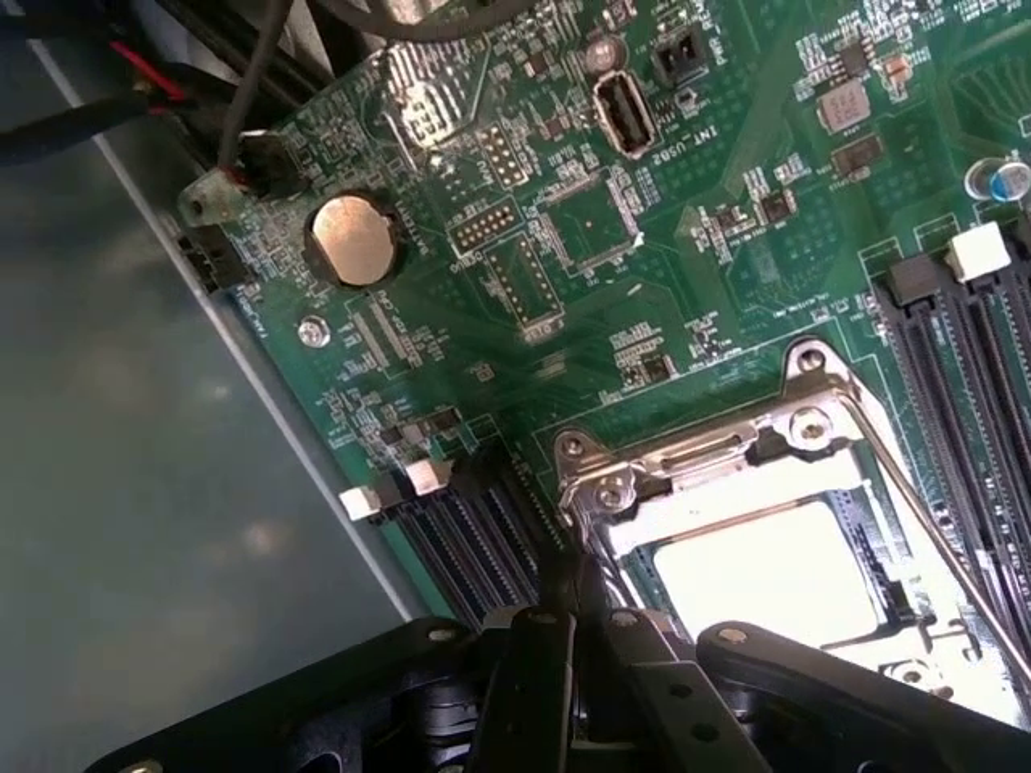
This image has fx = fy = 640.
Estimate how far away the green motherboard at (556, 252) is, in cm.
13.9
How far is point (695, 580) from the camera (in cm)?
15.0
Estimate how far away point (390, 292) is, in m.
0.15
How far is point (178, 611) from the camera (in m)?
0.12
